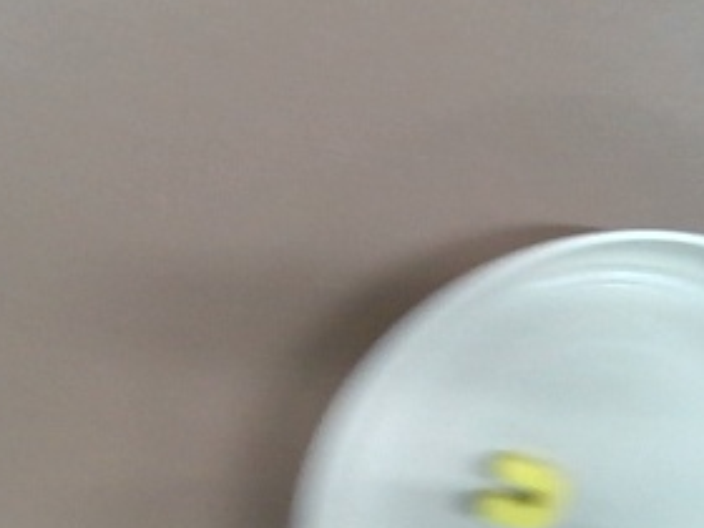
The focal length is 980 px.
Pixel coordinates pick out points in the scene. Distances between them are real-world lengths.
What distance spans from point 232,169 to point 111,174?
0.118 ft

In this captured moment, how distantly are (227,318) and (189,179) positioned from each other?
0.044m

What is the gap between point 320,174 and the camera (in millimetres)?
296

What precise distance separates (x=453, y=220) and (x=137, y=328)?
0.104 metres

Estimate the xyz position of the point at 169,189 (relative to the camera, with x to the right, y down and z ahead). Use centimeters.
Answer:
(-5.5, -2.2, 29.1)

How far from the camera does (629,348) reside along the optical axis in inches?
12.46

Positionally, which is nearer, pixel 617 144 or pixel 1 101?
pixel 1 101

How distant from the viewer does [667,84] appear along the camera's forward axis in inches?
12.09

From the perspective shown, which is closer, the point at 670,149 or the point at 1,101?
the point at 1,101

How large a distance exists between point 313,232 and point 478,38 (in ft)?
0.250

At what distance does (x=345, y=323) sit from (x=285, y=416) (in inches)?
1.41

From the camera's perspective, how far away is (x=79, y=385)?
29.8 centimetres

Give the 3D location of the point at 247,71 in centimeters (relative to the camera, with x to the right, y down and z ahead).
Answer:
(-3.1, -5.7, 28.8)

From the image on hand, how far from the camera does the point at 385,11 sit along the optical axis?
11.43 inches

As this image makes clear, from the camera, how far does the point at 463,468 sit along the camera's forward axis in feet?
1.037

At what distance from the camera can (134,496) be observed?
0.308 m

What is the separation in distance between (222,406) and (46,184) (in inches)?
3.43

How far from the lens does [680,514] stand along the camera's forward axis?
1.089 feet

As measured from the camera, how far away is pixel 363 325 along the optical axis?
0.308 m

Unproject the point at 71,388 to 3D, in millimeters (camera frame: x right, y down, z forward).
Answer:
(-88, 39, 298)
